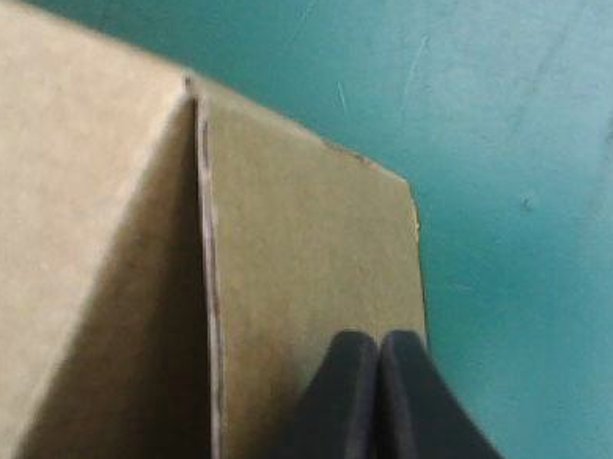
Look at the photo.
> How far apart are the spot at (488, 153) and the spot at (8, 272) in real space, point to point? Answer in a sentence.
The distance separating the spot at (488, 153) and the spot at (8, 272) is roughly 0.193 metres.
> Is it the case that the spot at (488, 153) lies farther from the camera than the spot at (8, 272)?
yes
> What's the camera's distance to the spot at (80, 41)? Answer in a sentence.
Relative to the camera, the spot at (80, 41) sits at a depth of 0.105 metres.
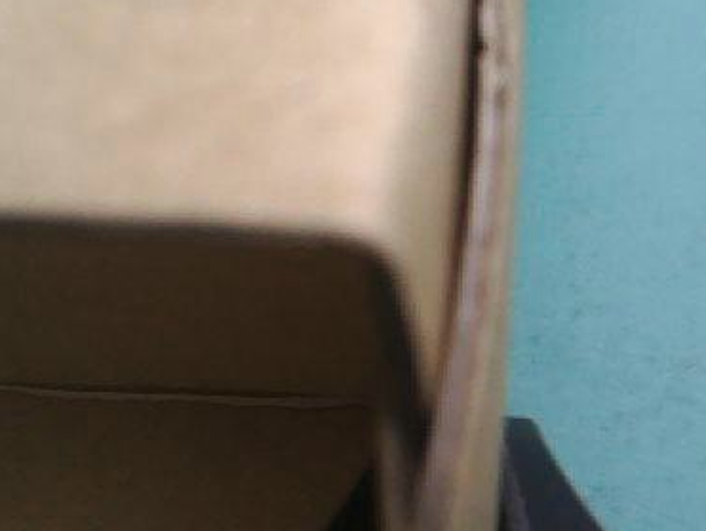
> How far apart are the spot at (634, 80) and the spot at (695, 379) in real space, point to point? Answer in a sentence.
The distance separating the spot at (634, 80) and the spot at (695, 379) is roughly 0.092 metres.
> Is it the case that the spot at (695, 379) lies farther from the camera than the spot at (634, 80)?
no
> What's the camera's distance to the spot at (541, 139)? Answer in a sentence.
Relative to the camera, the spot at (541, 139) sits at a depth of 0.265 metres.
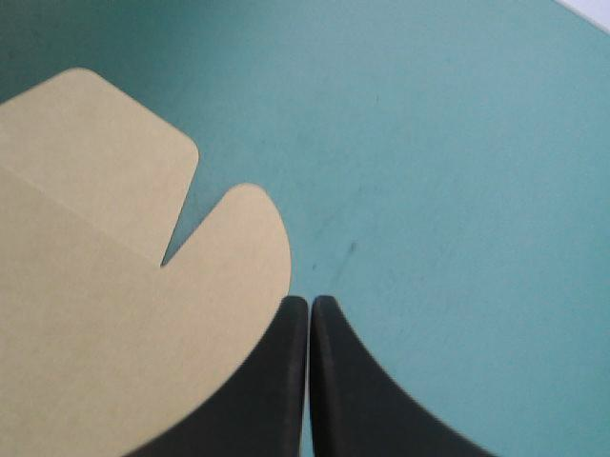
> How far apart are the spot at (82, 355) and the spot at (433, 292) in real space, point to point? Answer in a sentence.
The distance separating the spot at (82, 355) and the spot at (433, 292) is roughly 0.284 metres.
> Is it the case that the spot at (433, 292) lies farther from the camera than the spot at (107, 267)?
yes
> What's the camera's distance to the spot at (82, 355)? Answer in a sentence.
Relative to the camera, the spot at (82, 355) sits at a depth of 0.339 metres.
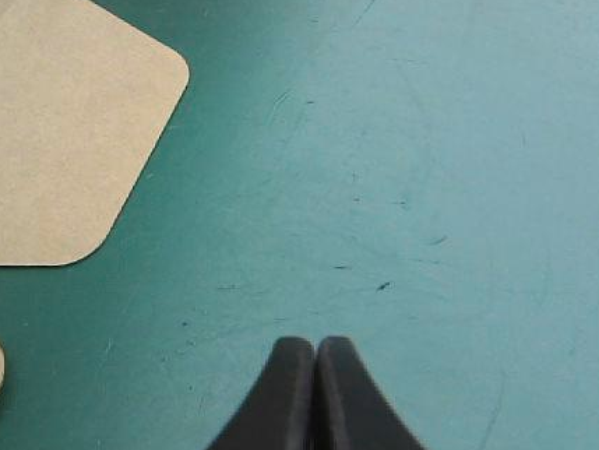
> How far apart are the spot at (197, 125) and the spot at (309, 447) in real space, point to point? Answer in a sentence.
The distance separating the spot at (197, 125) and the spot at (309, 447) is roughly 0.234 metres.
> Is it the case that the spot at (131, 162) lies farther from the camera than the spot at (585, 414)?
yes
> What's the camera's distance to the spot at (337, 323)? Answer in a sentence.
Relative to the camera, the spot at (337, 323) sits at a depth of 0.268 metres.
